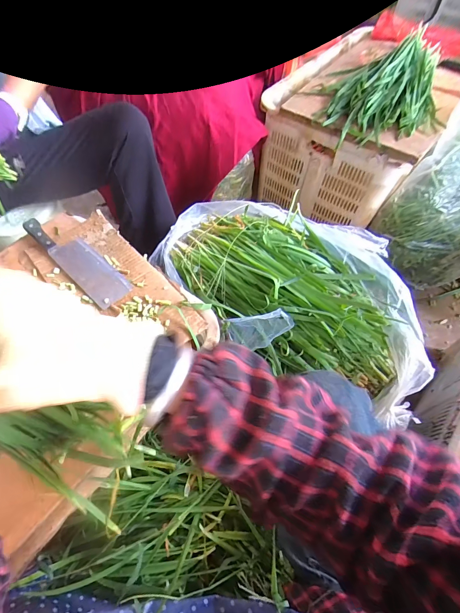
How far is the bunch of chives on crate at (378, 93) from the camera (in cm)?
76.9
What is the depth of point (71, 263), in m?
0.58
